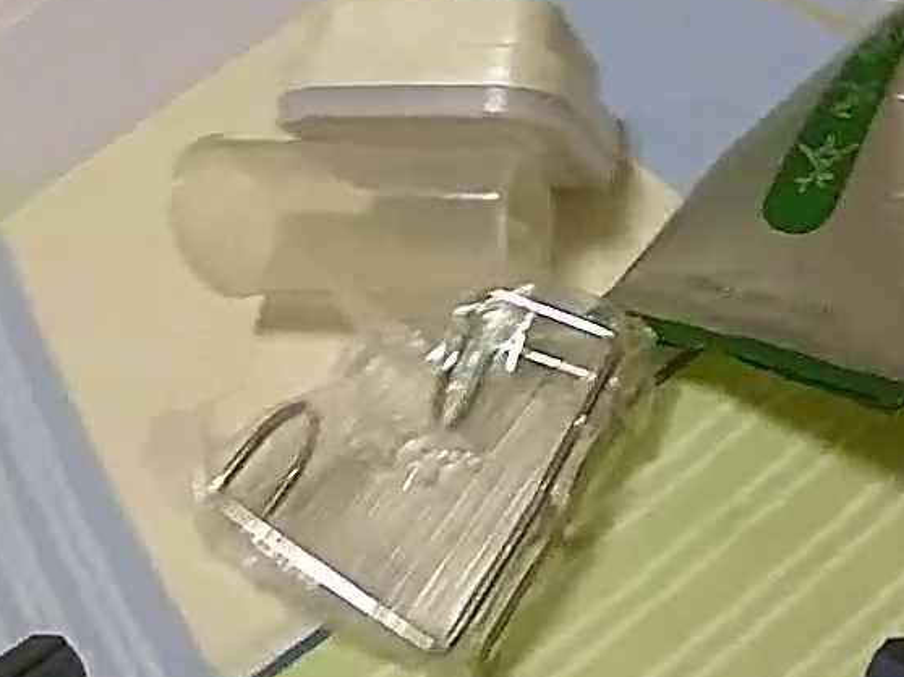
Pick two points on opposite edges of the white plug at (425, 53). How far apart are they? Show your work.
Physical size ≈ 5.8 cm
Opposite edges: (321, 34), (596, 86)
Size in pixels = √((596 − 321)² + (86 − 34)²) = 280 px
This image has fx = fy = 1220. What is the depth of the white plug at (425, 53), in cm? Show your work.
Distance from the camera = focal length × physical size / size in pixels = 1220 × 5.8 / 280 = 25.3 cm
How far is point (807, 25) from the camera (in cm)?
30.3
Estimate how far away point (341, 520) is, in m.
0.224
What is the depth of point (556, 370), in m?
0.227
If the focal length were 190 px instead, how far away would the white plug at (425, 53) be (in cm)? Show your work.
Distance from the camera = focal length × physical size / size in pixels = 190 × 5.8 / 280 = 3.9 cm
